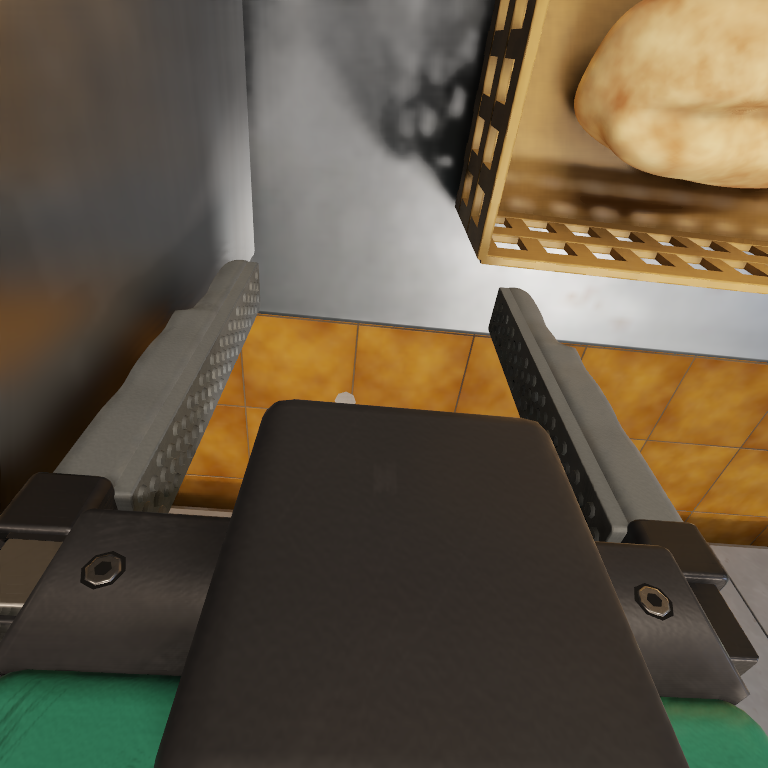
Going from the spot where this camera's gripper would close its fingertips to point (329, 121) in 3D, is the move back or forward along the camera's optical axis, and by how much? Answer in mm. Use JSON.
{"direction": "forward", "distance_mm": 48}

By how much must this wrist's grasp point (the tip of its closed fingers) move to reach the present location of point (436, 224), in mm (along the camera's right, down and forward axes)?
(28, -50, 75)

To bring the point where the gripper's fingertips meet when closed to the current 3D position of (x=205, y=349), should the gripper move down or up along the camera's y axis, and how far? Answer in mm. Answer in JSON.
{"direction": "down", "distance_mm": 22}

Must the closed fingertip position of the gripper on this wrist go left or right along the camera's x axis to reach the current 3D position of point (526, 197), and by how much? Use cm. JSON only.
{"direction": "right", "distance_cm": 7.0}

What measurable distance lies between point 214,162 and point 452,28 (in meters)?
0.115

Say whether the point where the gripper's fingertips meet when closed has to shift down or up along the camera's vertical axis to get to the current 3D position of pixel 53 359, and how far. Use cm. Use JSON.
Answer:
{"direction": "down", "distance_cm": 2.6}

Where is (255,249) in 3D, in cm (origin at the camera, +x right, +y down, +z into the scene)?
(-6.7, -7.0, 24.9)

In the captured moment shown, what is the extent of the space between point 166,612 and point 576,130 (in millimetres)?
237

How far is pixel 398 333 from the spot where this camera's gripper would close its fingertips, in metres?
1.126

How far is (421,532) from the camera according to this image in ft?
0.127

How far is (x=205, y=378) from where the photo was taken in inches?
4.30

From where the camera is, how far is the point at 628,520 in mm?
84

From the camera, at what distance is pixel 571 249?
19.7 centimetres

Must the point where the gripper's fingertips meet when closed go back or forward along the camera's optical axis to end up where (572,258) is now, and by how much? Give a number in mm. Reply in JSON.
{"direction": "forward", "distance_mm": 20}

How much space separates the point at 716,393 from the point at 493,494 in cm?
167.6

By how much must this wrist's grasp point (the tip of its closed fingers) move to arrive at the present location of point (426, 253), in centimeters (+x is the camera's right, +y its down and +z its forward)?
(2.4, -3.8, 8.4)

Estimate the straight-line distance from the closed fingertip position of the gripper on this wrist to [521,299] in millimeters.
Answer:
48

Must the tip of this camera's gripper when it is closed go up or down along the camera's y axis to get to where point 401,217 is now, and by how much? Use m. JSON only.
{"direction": "up", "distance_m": 0.053}

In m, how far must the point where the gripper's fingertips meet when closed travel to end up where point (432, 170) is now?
0.096

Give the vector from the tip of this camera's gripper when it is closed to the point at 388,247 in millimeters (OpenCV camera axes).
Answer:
(4, -41, 82)
